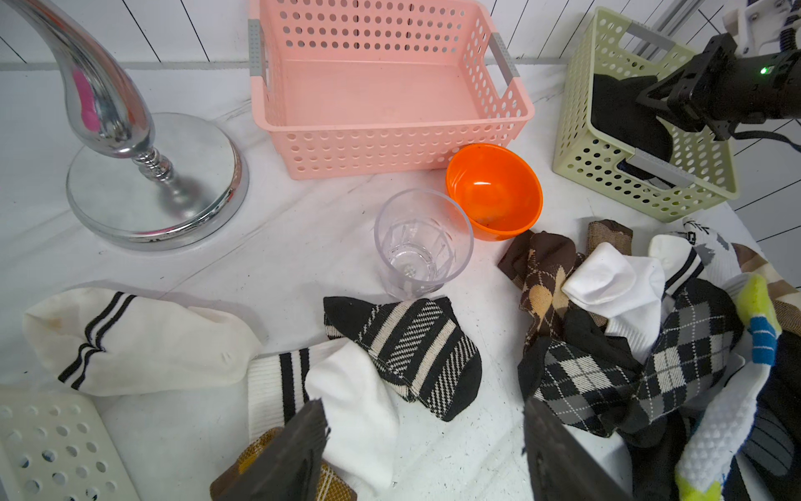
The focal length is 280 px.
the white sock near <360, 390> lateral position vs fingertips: Left by 0.043 m.
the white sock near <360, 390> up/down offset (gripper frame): Down by 0.109 m.
